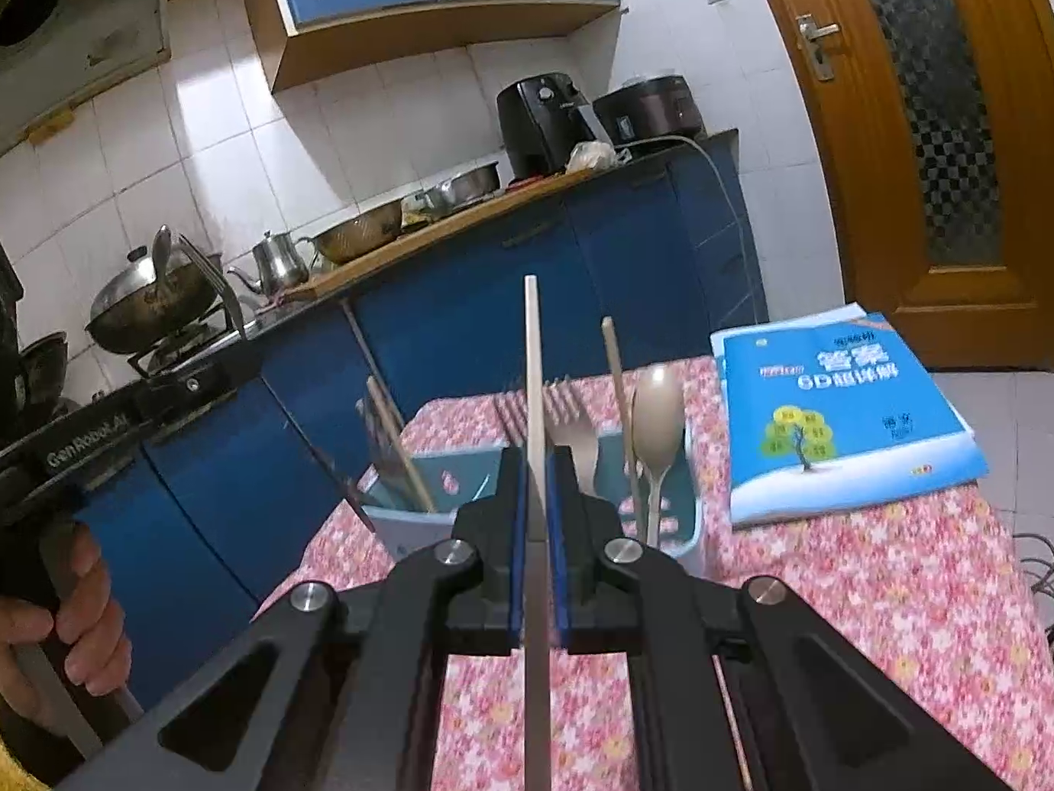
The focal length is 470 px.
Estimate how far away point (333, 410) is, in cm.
65.6
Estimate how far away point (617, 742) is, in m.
0.17
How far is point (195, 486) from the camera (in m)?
0.52
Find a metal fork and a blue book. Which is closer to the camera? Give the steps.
Metal fork: pixel (570, 426), depth ≈ 24.5 cm
Blue book: pixel (837, 419), depth ≈ 30.8 cm
Depths: 24.5 < 30.8
Closer: metal fork
